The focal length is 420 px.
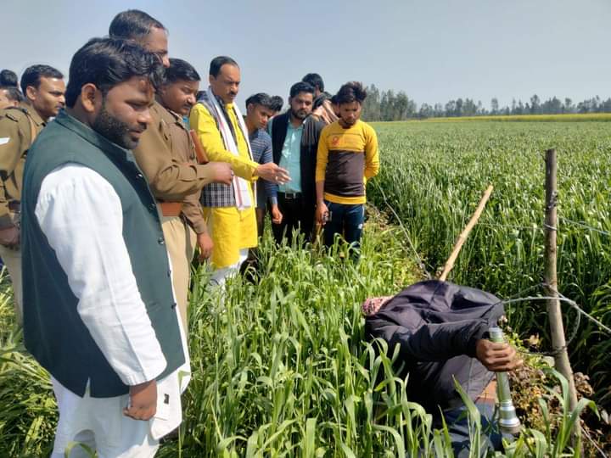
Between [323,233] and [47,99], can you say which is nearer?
[47,99]

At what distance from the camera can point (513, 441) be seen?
172cm

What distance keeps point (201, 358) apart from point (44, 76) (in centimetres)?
238

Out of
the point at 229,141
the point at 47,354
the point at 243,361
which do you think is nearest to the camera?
the point at 47,354

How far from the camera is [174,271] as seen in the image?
201 cm

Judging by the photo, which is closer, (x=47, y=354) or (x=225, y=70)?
(x=47, y=354)

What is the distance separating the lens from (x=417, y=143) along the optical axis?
1611 cm

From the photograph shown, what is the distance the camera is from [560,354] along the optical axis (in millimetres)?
1729

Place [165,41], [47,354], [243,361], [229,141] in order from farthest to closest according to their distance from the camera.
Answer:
[229,141], [165,41], [243,361], [47,354]

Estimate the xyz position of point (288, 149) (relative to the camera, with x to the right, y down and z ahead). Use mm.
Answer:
(-163, -780, 4156)

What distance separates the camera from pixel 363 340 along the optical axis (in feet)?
6.82

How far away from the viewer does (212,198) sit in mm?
2760

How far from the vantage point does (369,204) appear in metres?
7.80

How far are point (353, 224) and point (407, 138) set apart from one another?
18.2 meters

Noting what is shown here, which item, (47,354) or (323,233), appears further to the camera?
(323,233)

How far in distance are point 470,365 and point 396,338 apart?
1.25 ft

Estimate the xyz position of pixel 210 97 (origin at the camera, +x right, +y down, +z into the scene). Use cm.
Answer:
(-63, -87, 282)

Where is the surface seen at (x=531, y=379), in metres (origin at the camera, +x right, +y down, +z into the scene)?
(1.29, 0.86, 2.42)

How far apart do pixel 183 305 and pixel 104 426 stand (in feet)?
2.81

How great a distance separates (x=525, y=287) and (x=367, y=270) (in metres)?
1.37

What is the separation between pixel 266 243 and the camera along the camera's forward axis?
3633 mm

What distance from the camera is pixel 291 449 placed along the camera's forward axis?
1.62 metres

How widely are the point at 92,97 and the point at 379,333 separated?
1.42 meters
